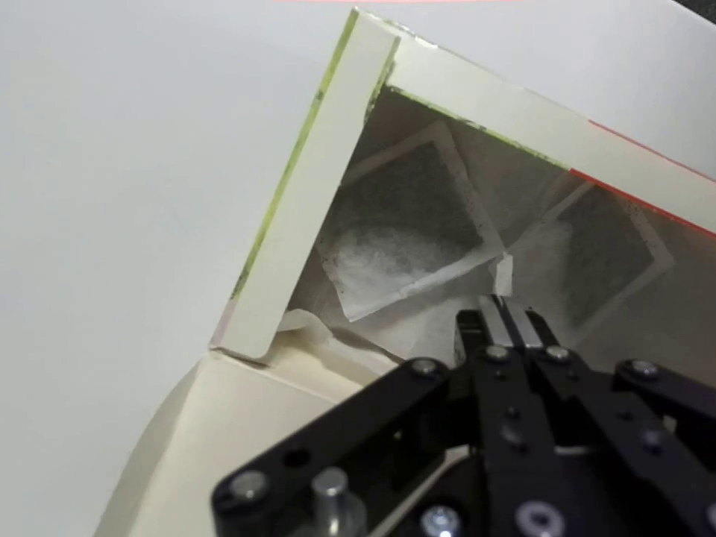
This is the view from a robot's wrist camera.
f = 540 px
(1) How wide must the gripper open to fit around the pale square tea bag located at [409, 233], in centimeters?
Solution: 7.6 centimeters
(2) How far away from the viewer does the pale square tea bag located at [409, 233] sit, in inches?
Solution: 9.8 inches
